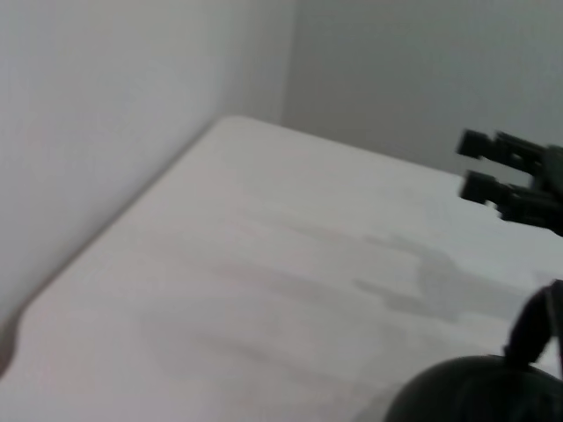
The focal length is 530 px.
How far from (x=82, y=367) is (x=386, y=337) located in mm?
203

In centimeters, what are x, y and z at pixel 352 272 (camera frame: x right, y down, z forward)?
(6.1, 4.8, 42.9)

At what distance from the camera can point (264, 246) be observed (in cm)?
44.2

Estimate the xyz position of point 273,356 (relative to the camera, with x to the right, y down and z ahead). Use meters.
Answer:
(-0.002, 0.095, 0.355)

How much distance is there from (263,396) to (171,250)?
0.146 m

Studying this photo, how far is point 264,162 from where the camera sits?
546mm

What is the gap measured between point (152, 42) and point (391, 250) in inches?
10.50

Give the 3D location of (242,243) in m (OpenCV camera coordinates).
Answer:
(-0.027, 0.025, 0.442)

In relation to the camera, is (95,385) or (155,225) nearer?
(95,385)

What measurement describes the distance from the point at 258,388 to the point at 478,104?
0.578 m

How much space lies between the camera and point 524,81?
28.39 inches

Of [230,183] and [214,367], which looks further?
[230,183]

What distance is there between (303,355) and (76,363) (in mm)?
144

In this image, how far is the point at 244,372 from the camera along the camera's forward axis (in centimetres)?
34.3

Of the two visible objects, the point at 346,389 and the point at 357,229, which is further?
the point at 357,229

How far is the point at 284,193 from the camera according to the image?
50.6cm

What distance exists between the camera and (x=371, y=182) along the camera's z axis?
21.35 inches

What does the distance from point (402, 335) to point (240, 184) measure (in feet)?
0.689

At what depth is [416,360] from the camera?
368mm

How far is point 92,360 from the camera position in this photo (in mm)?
338

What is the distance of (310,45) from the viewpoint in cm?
79.3
